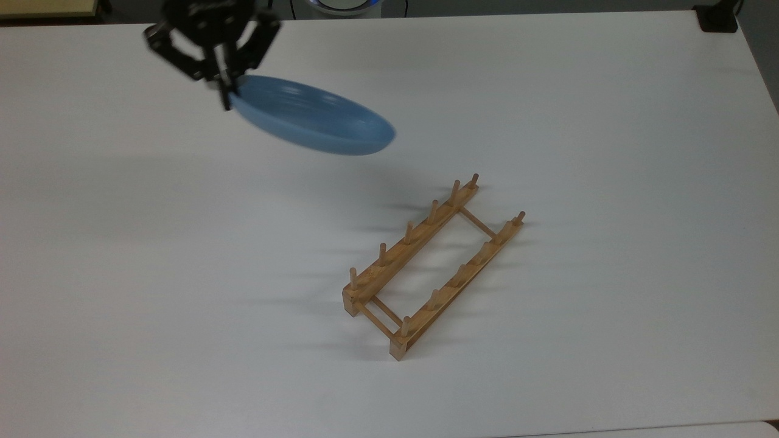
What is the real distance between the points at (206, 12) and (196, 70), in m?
0.057
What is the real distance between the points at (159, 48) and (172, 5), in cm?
4.2
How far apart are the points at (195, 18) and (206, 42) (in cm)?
2.3
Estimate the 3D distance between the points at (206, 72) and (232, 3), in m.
0.074
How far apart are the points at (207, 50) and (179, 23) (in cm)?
3.3
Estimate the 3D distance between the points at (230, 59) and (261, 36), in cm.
3.8
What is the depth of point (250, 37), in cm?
54.6
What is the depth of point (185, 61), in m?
0.512
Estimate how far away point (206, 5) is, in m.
0.487
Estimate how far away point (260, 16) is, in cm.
52.2
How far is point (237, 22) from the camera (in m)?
0.501
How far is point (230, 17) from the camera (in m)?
0.495
